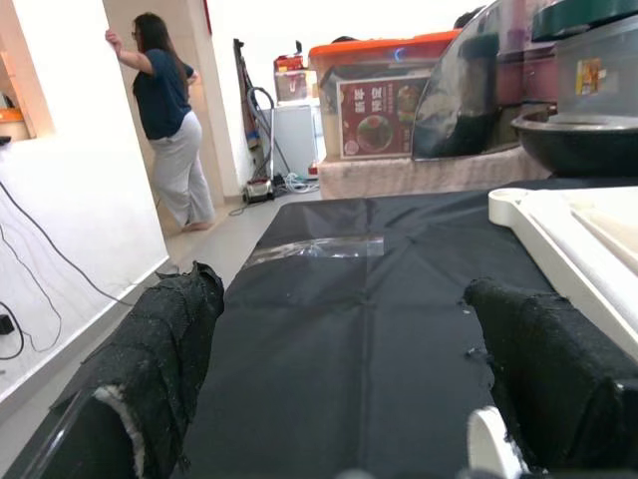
What's the z-distance of point 409,266 from the camera in metres? Tell me briefly. -> Somewhere near 0.42 m.
Tell me if point 434,368 is farther away than point 164,372. Write 1 for yes and 0 for no. -> 1
What distance separates point 392,260 from the camera in metres? Tell me briefly. -> Estimated at 0.44 m.
For point 334,396 and point 323,169, which is farther from the camera? Tell me briefly. -> Farther: point 323,169
How much distance lies between point 434,368 and point 409,266, point to point in metres? Tell me briefly. -> 0.16 m or so.
Find the distance between point 494,72 and the camera. In metres, please. Tell me briefly. -> About 0.96 m.
